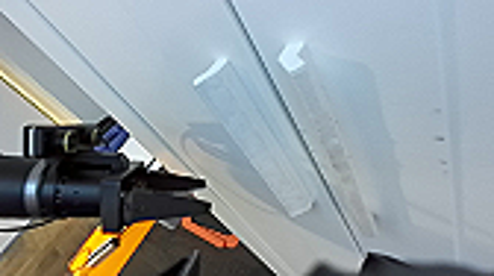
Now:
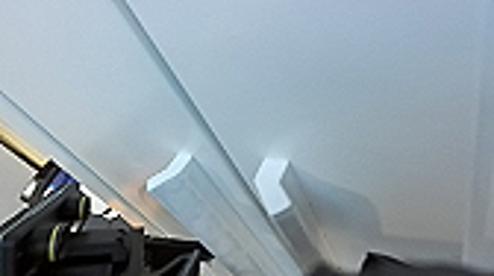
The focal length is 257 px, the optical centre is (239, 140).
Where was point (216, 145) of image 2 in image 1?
[249, 43]
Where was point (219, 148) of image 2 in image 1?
[251, 45]
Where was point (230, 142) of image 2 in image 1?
[261, 35]
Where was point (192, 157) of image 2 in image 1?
[227, 60]
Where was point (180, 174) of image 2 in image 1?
[220, 72]
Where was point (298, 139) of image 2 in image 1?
[314, 14]
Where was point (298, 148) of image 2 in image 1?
[314, 24]
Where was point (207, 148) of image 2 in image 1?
[241, 48]
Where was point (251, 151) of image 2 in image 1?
[277, 40]
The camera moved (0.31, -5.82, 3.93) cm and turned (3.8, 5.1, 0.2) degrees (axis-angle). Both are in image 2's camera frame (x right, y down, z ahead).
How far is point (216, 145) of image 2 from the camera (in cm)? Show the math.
In image 1: (249, 43)
Lens distortion: small
Without the rotation = (249, 43) rotated by (-3.8, -5.1, -0.2) degrees = (226, 62)
Shift in y = 62 - 145 = -83 px
Pixels from centre = 62 - 140 = -78 px
Depth = (focal length · move down - pixels from centre · move ahead) / shift = (257 · (-5.82) - (-78) · 3.93) / (-83) = (-1495.74 - (-306.54)) / (-83) = -1189.2 / (-83) = 14.3 cm
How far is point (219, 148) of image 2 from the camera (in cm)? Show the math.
In image 1: (251, 45)
Lens distortion: small
Without the rotation = (251, 45) rotated by (-3.8, -5.1, -0.2) degrees = (228, 64)
Shift in y = 64 - 148 = -84 px
Pixels from centre = 64 - 140 = -76 px
Depth = (focal length · move down - pixels from centre · move ahead) / shift = (257 · (-5.82) - (-76) · 3.93) / (-84) = (-1495.74 - (-298.68)) / (-84) = -1197.06 / (-84) = 14.3 cm
